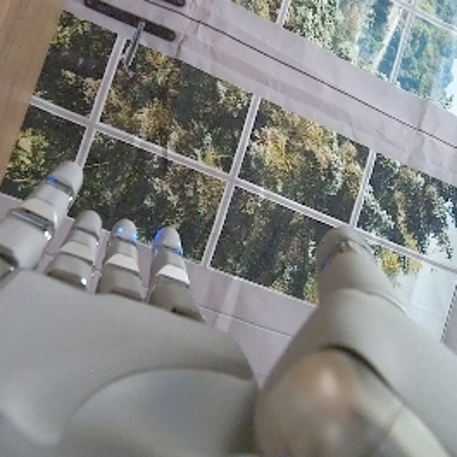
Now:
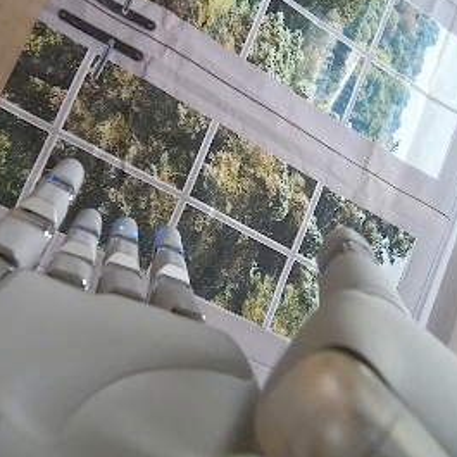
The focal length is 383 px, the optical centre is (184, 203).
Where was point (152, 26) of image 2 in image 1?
[182, 3]
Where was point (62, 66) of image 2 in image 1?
[93, 55]
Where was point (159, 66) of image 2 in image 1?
[193, 44]
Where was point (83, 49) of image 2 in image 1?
[113, 35]
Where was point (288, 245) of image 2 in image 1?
[346, 220]
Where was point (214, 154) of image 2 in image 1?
[259, 131]
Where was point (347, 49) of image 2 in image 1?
[388, 3]
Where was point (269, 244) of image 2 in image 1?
[326, 220]
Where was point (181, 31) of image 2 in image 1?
[213, 5]
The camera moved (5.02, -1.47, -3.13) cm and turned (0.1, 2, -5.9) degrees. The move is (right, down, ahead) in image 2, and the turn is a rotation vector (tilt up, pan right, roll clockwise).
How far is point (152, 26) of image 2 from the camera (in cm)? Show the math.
In image 1: (182, 3)
Lens distortion: small, but non-square pixels can throw off triangulation
Depth by eye ~ 54.4 cm
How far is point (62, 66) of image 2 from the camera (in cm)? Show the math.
In image 1: (93, 55)
Lens distortion: small, but non-square pixels can throw off triangulation
Depth by eye ~ 52.1 cm
